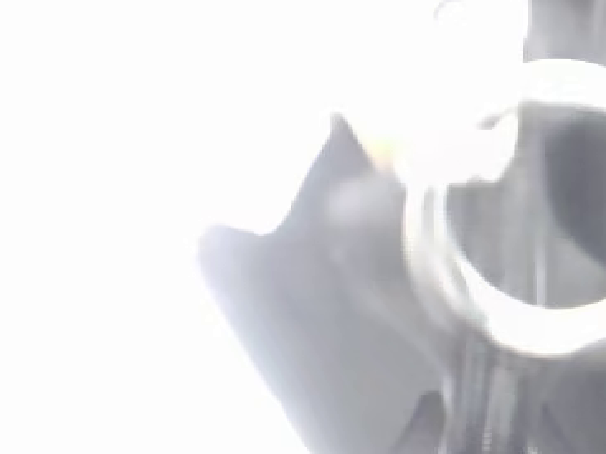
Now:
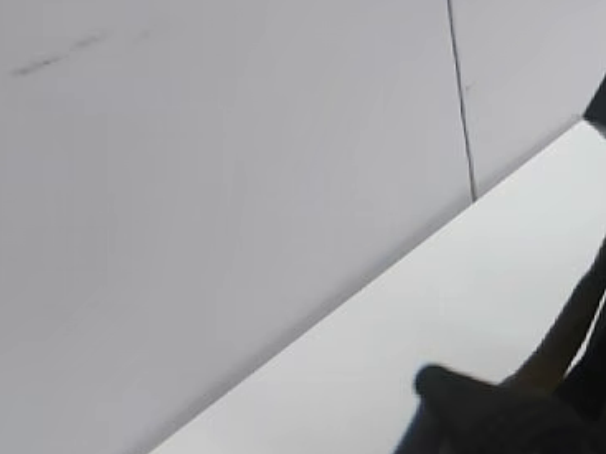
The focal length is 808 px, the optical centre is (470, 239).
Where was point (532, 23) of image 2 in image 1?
out of view
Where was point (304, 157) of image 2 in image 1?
out of view
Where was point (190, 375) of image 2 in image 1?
out of view
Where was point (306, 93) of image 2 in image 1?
out of view
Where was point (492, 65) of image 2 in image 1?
out of view
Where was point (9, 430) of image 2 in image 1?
out of view
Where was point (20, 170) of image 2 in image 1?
out of view
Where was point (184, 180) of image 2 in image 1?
out of view
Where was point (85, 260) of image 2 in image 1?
out of view
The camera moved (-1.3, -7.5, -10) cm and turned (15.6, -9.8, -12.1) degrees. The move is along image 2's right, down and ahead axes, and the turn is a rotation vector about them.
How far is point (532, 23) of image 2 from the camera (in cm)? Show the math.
Match in image 1: out of view, so can't triangulate
Estimated depth ~ 59.3 cm
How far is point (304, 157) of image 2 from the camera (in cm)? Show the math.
Match in image 1: out of view, so can't triangulate
Estimated depth ~ 47.6 cm
